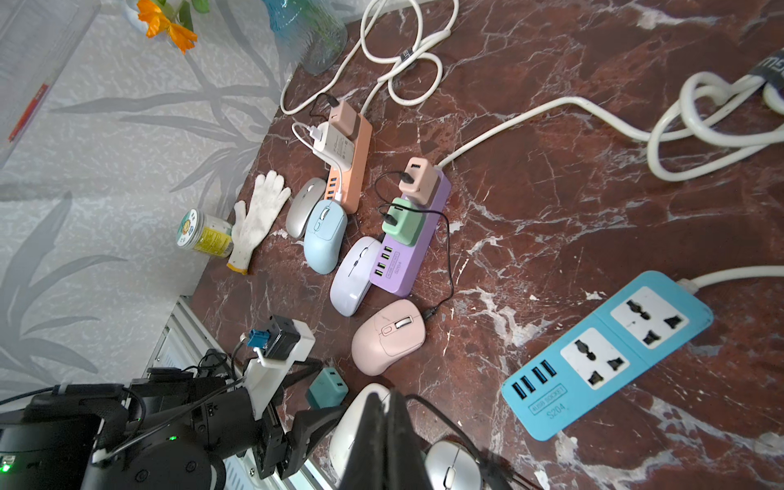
Actual length of the pink mouse, please. Report lengths in inches.
3.8 in.
Next: the pink mouse or the blue power strip at (651, 317), which is closer to the camera?
The blue power strip.
